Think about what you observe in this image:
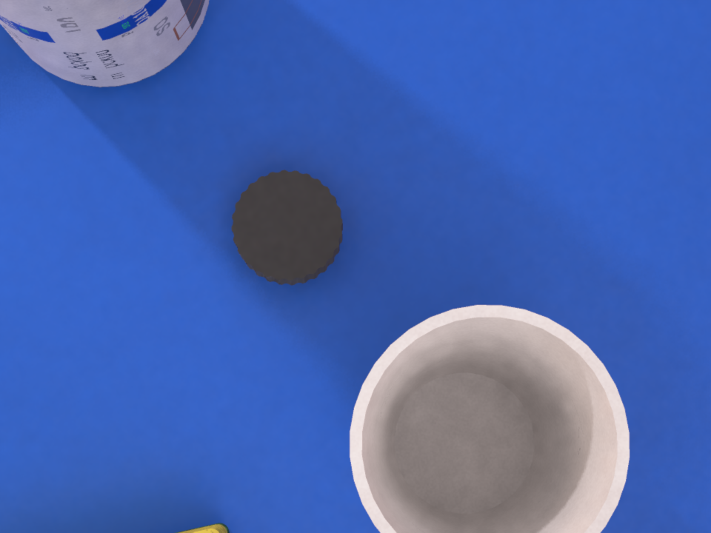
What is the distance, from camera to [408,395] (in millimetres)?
463

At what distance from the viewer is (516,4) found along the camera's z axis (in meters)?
0.49

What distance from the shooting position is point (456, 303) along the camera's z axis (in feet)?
1.57

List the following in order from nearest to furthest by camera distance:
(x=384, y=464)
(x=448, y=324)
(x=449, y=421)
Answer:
(x=448, y=324) < (x=384, y=464) < (x=449, y=421)

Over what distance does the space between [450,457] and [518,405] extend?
0.086ft

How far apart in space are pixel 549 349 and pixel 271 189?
0.11m

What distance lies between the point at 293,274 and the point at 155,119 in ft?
0.23

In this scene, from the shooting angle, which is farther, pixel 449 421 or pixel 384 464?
pixel 449 421

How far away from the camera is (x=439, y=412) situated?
18.53 inches

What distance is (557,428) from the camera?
1.446 ft

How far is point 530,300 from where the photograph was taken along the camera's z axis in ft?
1.57

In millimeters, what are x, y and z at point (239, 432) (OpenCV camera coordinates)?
(-35, 51, 474)

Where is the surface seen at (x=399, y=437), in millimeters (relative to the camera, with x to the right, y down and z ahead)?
(13, 52, 470)

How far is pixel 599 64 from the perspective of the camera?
487 mm

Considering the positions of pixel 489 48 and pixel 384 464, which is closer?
pixel 384 464

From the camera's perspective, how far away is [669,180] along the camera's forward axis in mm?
483

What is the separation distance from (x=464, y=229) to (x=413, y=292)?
2.5 cm
